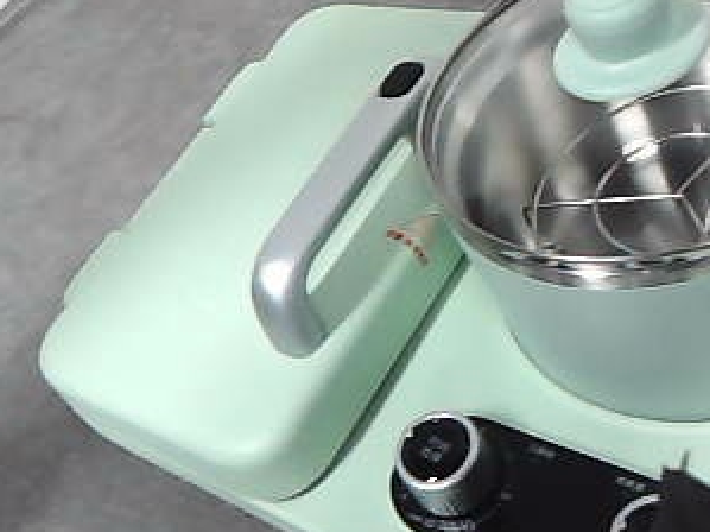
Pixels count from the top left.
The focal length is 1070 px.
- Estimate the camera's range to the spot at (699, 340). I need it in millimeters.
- About 338 mm
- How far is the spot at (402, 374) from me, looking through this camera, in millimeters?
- About 439 mm
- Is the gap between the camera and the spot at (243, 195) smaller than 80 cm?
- Yes
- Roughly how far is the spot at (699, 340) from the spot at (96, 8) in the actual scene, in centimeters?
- About 68.4 cm
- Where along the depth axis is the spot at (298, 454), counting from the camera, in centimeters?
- About 41.0 cm
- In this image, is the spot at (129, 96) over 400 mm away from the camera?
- Yes
